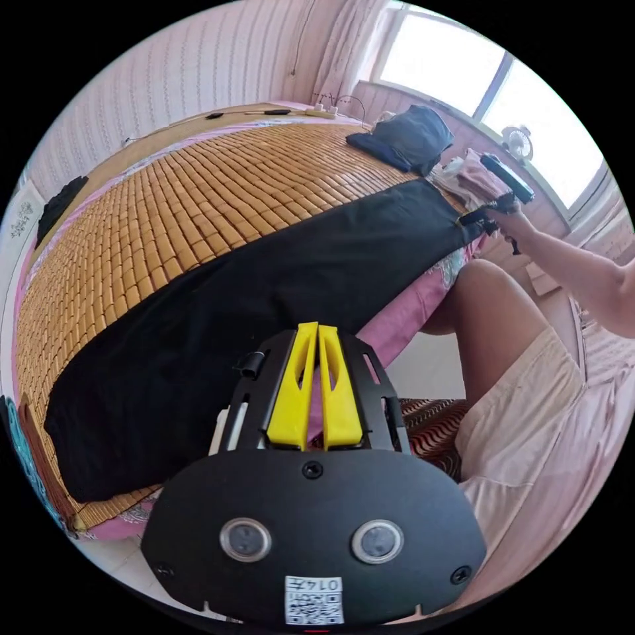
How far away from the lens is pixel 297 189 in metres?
0.302

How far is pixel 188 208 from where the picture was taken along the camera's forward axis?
0.252 meters

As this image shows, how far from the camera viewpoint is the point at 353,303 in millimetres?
220

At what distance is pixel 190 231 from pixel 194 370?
21.3 centimetres

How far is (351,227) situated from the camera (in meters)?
0.265

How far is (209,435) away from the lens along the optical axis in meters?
0.146

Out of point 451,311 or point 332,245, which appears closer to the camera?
point 332,245

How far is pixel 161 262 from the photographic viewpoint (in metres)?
0.200

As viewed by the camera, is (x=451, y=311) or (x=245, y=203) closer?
(x=245, y=203)

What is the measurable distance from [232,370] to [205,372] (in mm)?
30

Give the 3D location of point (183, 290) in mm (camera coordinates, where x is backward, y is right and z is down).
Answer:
(-191, -166, -41)

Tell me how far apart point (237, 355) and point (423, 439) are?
12.81 inches

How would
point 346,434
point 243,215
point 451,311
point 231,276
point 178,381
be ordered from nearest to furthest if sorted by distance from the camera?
point 346,434 < point 178,381 < point 231,276 < point 243,215 < point 451,311

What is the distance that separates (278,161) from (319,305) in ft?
1.338

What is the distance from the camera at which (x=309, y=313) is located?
207 millimetres

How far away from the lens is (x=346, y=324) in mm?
211

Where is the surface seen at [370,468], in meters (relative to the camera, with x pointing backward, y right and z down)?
(-0.045, 0.016, 0.044)

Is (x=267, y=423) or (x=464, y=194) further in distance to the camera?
(x=464, y=194)

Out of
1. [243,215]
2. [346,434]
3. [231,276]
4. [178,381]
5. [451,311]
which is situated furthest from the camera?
[451,311]

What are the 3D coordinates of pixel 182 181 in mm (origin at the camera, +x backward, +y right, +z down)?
(-281, -313, -325)

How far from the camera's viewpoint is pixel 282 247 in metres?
0.233

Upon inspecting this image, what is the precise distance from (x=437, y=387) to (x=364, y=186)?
1.269 m
